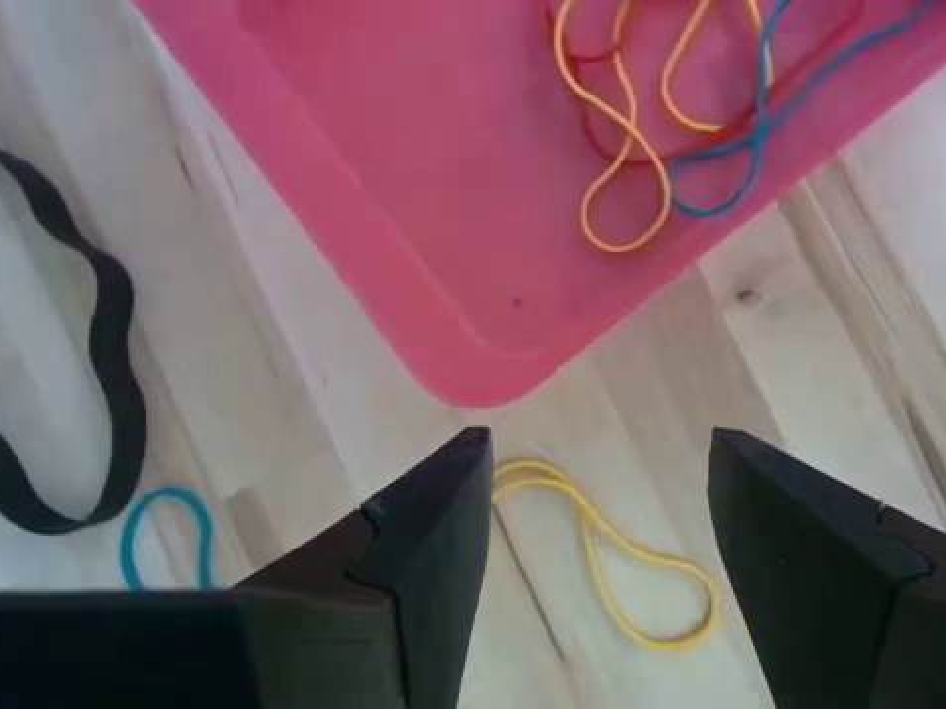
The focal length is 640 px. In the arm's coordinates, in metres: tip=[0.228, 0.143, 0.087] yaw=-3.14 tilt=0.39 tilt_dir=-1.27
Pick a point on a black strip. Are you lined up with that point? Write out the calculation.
Black strip: at (22, 505)
Going straight down, the gripper lands at: (620, 412)
Gap right in the picture ≈ -0.201 m
Gap up in the picture ≈ -0.034 m
Picture right, in the arm's axes = (cos(yaw), sin(yaw)) = (cos(-3.14), sin(-3.14)) = (-1.000, -0.002)
Picture up, in the arm's axes = (-sin(yaw), cos(yaw)) = (0.002, -1.000)
Move = gap right × picture right + gap up × picture up = -0.201 × (-1.000, -0.002) + (-0.034) × (0.002, -1.000) = (0.201, 0.034) m
Goal = tip + move = (0.228, 0.143) + (0.201, 0.034) = (0.429, 0.177) m
Length of the move = √(0.201² + 0.034²) = 0.204 m
Lined up (within 0.02 m)? 0.204 ≥ 0.02, so no
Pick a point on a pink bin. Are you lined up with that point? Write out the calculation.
Pink bin: at (399, 107)
Going straight down, the gripper lands at: (620, 412)
Gap right in the picture ≈ -0.073 m
Gap up in the picture ≈ 0.101 m
Picture right, in the arm's axes = (cos(yaw), sin(yaw)) = (cos(-3.14), sin(-3.14)) = (-1.000, -0.002)
Picture up, in the arm's axes = (-sin(yaw), cos(yaw)) = (0.002, -1.000)
Move = gap right × picture right + gap up × picture up = -0.073 × (-1.000, -0.002) + 0.101 × (0.002, -1.000) = (0.073, -0.101) m
Goal = tip + move = (0.228, 0.143) + (0.073, -0.101) = (0.301, 0.042) m
Length of the move = √(0.073² + (-0.101)²) = 0.125 m
Lined up (within 0.02 m)? 0.125 ≥ 0.02, so no
